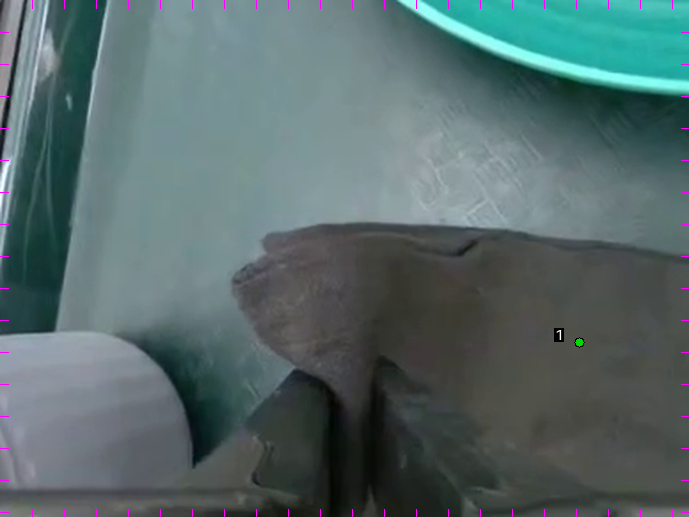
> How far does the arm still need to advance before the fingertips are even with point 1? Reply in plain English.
About 4.4 centimetres.
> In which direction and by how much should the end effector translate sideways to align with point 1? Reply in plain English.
That's 6.6 centimetres to the right.
